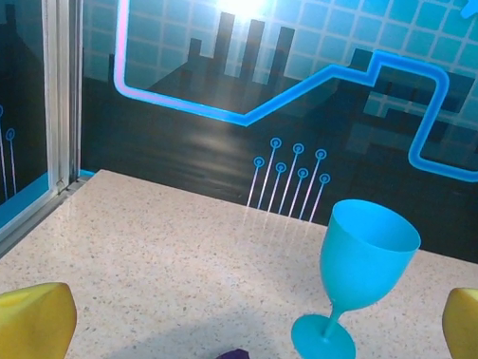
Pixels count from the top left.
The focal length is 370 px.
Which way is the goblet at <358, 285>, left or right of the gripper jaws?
right

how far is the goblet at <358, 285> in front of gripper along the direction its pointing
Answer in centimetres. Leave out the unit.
18.6

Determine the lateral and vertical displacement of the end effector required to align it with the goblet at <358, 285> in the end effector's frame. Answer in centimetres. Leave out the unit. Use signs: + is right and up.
9.1, -17.3

